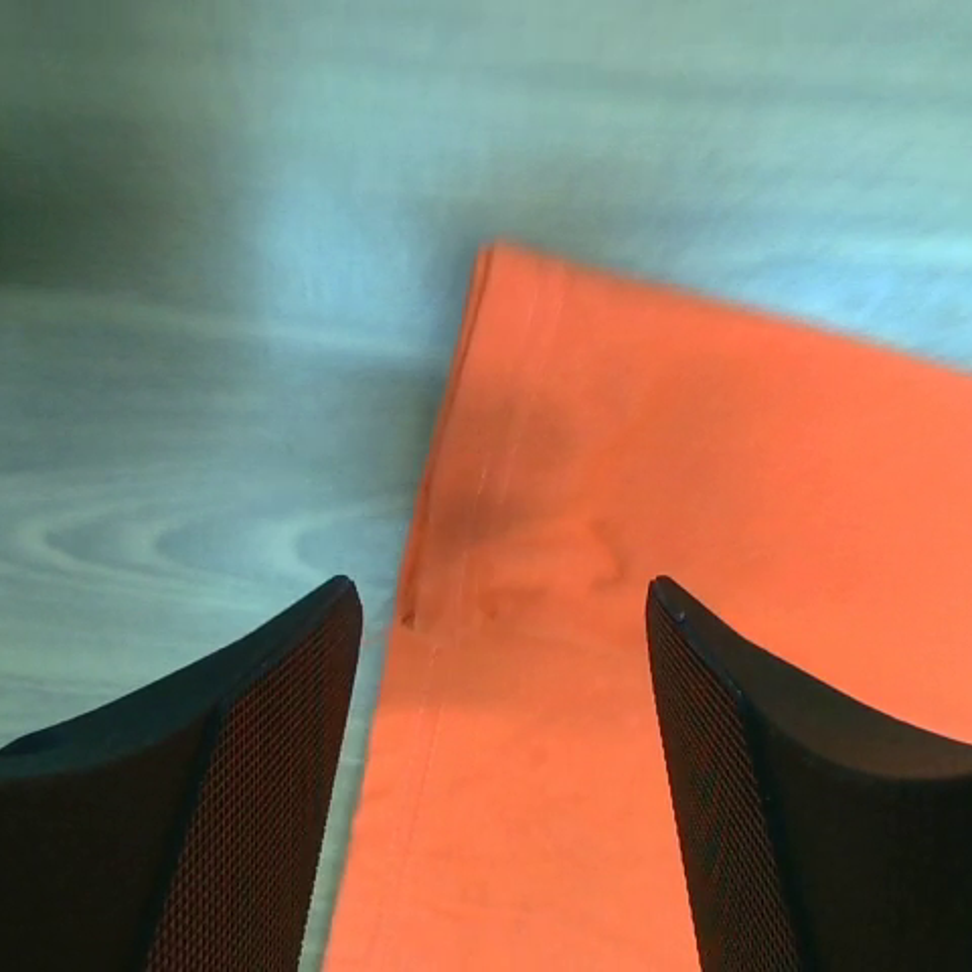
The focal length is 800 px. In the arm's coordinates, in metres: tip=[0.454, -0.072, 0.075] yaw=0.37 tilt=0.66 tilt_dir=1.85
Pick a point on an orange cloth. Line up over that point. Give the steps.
Orange cloth: at (946, 541)
Spot straight below the gripper: (494, 511)
Offset right in the picture: about 0.121 m
Offset up in the picture: about -0.011 m
Picture right, in the arm's axes = (cos(yaw), sin(yaw)) = (cos(0.37), sin(0.37)) = (0.932, 0.362)
Picture up, in the arm's axes = (-sin(yaw), cos(yaw)) = (-0.362, 0.932)
Move = offset right * picture right + offset up * picture up = 0.121 * (0.932, 0.362) + (-0.011) * (-0.362, 0.932) = (0.117, 0.034) m
Goal = tip + move = (0.454, -0.072) + (0.117, 0.034) = (0.571, -0.038) m
Length of the move = sqrt(0.117^2 + 0.034^2) = 0.122 m
Lined up already (within 0.02 m)? 0.122 >= 0.02, so no
